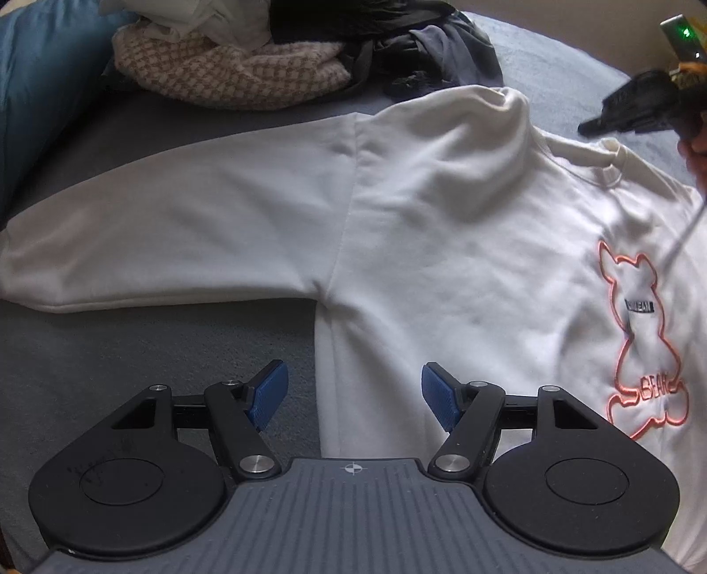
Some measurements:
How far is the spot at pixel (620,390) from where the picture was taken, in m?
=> Approx. 0.166 m.
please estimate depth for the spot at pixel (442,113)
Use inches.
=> Approx. 9.0 in.
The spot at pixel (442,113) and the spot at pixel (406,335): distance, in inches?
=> Approx. 7.1 in.
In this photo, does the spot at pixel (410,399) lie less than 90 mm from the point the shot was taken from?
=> No.
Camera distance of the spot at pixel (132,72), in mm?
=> Approx. 202 mm.
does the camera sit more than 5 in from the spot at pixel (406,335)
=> Yes.
